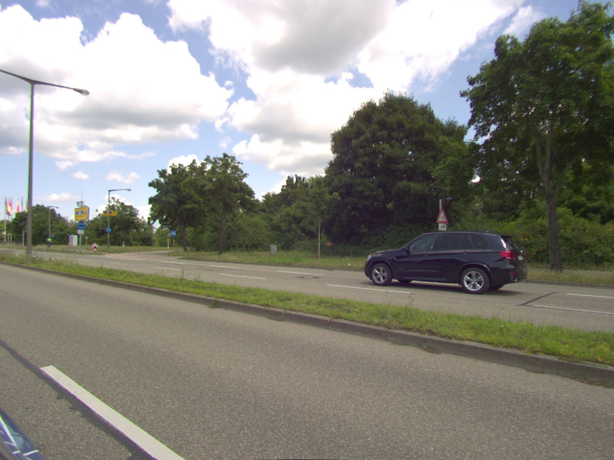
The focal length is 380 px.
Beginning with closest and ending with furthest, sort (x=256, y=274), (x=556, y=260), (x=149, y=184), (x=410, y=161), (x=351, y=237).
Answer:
(x=556, y=260) < (x=256, y=274) < (x=410, y=161) < (x=351, y=237) < (x=149, y=184)

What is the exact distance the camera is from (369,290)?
36.6 ft

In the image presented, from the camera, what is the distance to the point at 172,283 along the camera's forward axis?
401 inches

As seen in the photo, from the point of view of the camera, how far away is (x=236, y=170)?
32642mm

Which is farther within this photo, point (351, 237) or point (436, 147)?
point (351, 237)

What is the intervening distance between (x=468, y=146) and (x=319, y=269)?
33.5 ft

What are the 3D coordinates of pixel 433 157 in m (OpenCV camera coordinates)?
(8.70, -4.86, 26.33)

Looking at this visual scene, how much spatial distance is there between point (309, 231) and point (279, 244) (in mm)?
3138

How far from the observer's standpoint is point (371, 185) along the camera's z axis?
2645 centimetres

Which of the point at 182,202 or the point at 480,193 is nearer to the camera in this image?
the point at 480,193

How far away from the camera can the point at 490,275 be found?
1024 centimetres

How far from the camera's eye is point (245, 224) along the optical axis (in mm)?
42253

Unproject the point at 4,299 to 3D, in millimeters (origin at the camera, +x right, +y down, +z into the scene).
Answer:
(-7330, 1629, 9231)

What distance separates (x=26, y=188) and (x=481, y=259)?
22.6 metres

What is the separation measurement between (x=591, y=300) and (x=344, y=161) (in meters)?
22.4

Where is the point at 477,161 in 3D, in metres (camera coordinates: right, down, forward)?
(8.27, -3.24, 18.67)

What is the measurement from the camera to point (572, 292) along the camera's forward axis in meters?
11.5

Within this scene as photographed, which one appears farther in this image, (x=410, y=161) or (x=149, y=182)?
(x=149, y=182)

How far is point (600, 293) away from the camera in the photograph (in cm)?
1122

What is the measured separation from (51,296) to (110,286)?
1803 millimetres

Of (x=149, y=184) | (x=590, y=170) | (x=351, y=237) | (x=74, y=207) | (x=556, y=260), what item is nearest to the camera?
(x=556, y=260)

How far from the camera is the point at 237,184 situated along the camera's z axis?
31457mm

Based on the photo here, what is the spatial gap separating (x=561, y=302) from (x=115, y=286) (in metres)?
11.8
